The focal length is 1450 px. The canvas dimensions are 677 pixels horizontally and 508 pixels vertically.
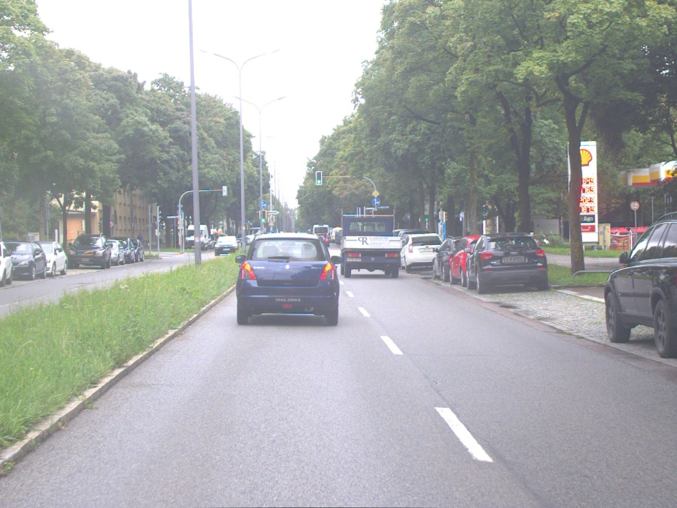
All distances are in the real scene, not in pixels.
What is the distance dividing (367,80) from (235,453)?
169 feet

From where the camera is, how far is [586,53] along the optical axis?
34245 mm

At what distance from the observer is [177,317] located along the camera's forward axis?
20.7 metres

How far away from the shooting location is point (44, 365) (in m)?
11.9

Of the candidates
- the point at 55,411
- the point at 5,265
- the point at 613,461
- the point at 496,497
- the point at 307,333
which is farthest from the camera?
the point at 5,265

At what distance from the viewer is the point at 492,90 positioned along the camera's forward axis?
41267mm

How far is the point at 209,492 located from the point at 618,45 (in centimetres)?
2888

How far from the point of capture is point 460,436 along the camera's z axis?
1107 cm

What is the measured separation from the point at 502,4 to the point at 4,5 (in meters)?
19.9

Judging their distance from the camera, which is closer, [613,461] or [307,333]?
[613,461]

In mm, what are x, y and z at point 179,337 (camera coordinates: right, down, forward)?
(-2173, 1131, 19800)

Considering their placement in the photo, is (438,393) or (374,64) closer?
(438,393)

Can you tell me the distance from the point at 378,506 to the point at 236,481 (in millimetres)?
1075

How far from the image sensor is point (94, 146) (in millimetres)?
72592

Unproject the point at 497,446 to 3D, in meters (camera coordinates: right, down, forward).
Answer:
(1.16, 1.40, 10.61)

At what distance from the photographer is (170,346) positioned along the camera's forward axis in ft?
58.7

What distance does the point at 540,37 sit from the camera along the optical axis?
128ft

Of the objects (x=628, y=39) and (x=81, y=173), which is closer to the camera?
(x=628, y=39)

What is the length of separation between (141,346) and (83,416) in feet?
11.9

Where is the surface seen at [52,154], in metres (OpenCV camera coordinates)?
(-14.07, -4.84, 71.10)

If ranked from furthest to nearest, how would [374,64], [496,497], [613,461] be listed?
1. [374,64]
2. [613,461]
3. [496,497]

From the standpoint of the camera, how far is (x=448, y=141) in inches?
2640

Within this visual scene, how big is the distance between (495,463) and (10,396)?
3.46 m
